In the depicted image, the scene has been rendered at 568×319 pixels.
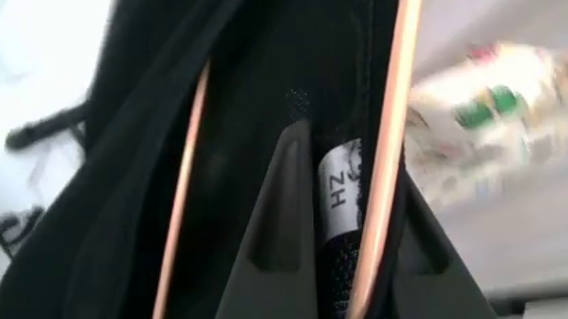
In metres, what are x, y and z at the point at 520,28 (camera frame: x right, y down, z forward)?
(0.534, -0.298, 0.977)

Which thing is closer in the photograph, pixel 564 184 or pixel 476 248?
pixel 564 184

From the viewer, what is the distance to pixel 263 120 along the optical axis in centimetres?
15.6

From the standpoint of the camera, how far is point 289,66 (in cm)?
15.3

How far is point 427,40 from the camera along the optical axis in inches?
45.13

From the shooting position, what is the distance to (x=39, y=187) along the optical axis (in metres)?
1.023

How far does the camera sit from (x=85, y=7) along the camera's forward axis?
1.228m

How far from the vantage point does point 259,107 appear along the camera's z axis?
0.159 m

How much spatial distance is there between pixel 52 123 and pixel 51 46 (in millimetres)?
228

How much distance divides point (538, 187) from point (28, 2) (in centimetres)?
142.4

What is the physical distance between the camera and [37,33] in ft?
3.751

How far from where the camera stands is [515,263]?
1.315 metres

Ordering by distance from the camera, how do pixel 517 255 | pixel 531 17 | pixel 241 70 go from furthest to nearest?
pixel 517 255 > pixel 531 17 > pixel 241 70

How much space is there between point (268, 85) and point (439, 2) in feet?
3.478

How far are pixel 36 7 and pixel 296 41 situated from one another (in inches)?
49.63

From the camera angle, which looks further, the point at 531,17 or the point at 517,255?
the point at 517,255

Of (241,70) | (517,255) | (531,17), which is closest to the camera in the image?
(241,70)

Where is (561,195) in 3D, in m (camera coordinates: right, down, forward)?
(0.706, 0.091, 1.109)

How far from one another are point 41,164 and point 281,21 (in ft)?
3.437

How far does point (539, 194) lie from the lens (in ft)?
3.775

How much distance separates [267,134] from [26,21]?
4.060 ft

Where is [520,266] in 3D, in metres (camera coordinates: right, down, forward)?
(0.701, 0.314, 1.303)
